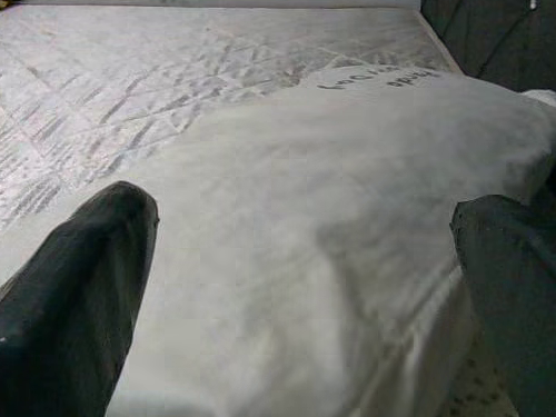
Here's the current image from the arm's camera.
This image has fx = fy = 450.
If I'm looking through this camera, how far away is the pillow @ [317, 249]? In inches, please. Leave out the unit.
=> 10.6
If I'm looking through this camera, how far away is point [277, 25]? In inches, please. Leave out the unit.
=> 46.5
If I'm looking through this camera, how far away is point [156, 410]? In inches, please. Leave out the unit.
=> 8.2
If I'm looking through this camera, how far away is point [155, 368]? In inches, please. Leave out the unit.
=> 8.7
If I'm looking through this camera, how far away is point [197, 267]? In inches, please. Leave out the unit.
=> 10.4
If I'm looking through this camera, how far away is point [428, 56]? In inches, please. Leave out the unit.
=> 38.4
